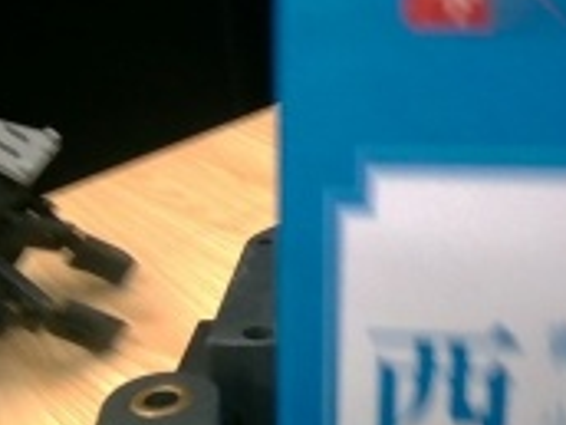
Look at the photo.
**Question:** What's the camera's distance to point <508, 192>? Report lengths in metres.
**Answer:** Approximately 0.058 metres.

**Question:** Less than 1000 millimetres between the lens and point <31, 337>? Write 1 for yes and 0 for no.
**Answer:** 1

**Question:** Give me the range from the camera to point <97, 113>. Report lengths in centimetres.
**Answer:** The camera is 155.1 centimetres from point <97, 113>.

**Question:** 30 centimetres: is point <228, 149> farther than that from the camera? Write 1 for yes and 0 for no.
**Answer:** 1

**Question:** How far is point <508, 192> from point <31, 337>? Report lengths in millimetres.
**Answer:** Somewhere around 443 millimetres.

